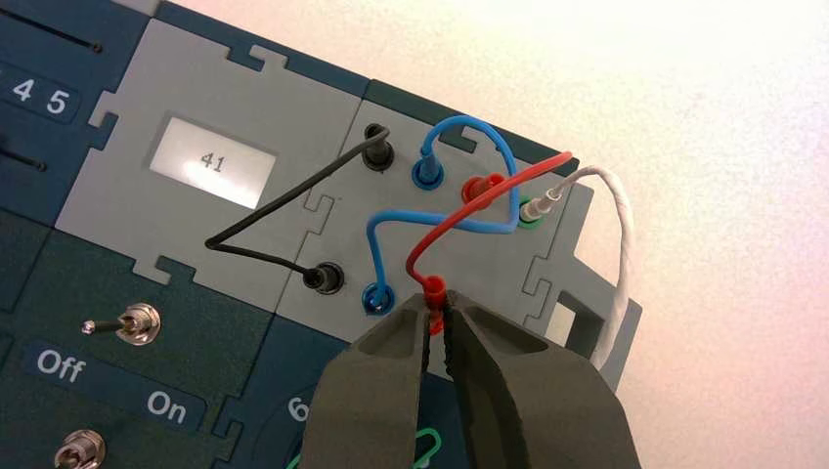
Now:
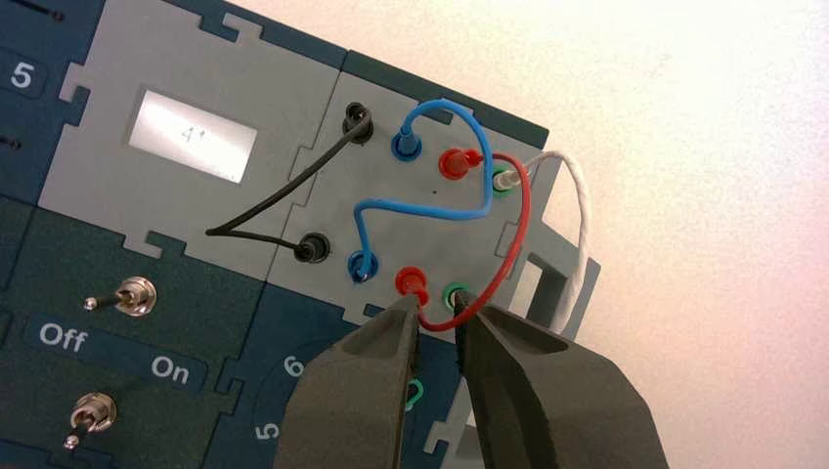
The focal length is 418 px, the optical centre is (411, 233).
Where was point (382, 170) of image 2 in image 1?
[401, 198]
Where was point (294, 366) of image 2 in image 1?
[299, 409]
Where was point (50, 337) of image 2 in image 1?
[47, 365]
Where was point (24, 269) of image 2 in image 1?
[33, 291]
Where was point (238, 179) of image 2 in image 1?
[253, 204]
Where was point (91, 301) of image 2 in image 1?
[89, 324]
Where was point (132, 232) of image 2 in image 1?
[143, 256]
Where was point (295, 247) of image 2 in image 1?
[305, 272]
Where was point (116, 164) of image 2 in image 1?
[135, 188]
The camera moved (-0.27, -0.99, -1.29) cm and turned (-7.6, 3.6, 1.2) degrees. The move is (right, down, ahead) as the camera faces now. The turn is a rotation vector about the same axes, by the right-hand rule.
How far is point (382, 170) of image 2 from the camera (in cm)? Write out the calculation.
In image 1: (401, 198)
Lens distortion: small
With the camera's turn undone = (401, 198) rotated by (7.6, -3.6, -1.2) degrees = (373, 141)
Shift in y = 141 - 170 = -29 px
Pixels from centre = 141 - 233 = -92 px
Depth = (focal length * move down - pixels from centre * move ahead) / shift = (418 * (-0.99) - (-92) * (-1.29)) / (-29) = (-413.82 - 118.68) / (-29) = -532.5 / (-29) = 18.4 cm
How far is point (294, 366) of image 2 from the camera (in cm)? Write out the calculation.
In image 1: (299, 409)
Lens distortion: small
With the camera's turn undone = (299, 409) rotated by (7.6, -3.6, -1.2) degrees = (279, 352)
Shift in x = 279 - 294 = -15 px
Pixels from centre = 279 - 411 = -132 px
Depth = (focal length * move right - pixels from centre * move ahead) / shift = (418 * (-0.27) - (-132) * (-1.29)) / (-15) = (-112.86 - 170.28) / (-15) = -283.14 / (-15) = 18.9 cm
